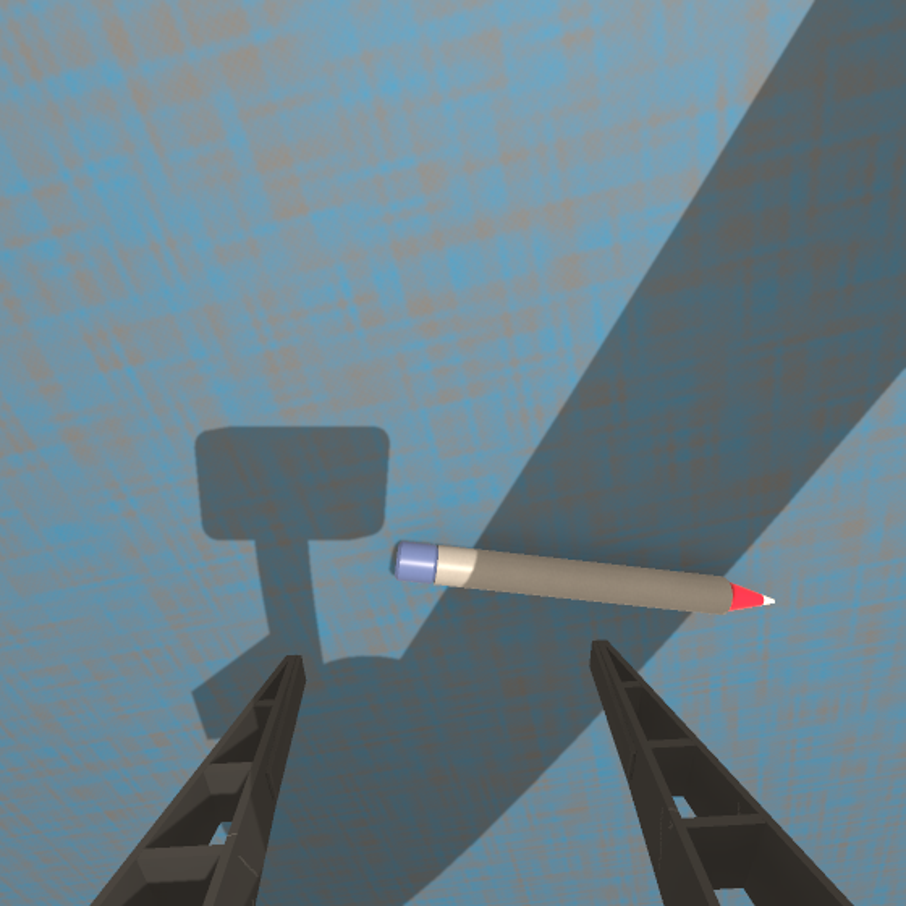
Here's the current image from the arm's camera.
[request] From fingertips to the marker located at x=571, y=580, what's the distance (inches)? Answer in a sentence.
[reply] Distance from the claw tips to the marker located at x=571, y=580 is estimated at 1.8 inches.
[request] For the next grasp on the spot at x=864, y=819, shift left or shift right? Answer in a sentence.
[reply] Relative to my fingers, the spot at x=864, y=819 is on my right.
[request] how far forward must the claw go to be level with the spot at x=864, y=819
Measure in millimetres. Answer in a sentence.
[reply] Ignoring sideways offset, the spot at x=864, y=819 is ahead of the fingertips along the gripper's axis by 36 millimetres.
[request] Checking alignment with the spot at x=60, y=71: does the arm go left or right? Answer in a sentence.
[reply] Relative to the end effector, the spot at x=60, y=71 falls on the left.
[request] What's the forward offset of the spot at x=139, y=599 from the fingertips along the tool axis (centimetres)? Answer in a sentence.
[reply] Looking down the gripper's axis, the fingertips are behind the spot at x=139, y=599 by 4.0 centimetres.
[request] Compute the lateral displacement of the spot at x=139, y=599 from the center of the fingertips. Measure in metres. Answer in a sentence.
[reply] The lateral shift required before the jaws line up with the spot at x=139, y=599 is 0.098 metres left.
